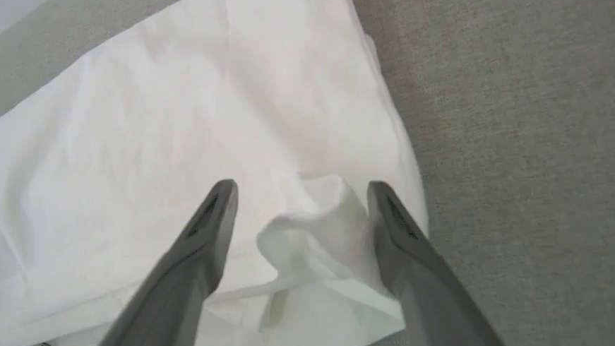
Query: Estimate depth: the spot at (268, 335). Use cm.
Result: 15.5 centimeters
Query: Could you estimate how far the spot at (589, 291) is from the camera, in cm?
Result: 11.4 centimeters
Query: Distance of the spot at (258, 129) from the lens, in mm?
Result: 155 millimeters
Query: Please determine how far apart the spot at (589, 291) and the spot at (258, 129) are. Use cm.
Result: 13.4 centimeters
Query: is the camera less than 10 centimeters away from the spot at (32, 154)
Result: No
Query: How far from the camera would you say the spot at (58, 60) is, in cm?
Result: 30.9 centimeters
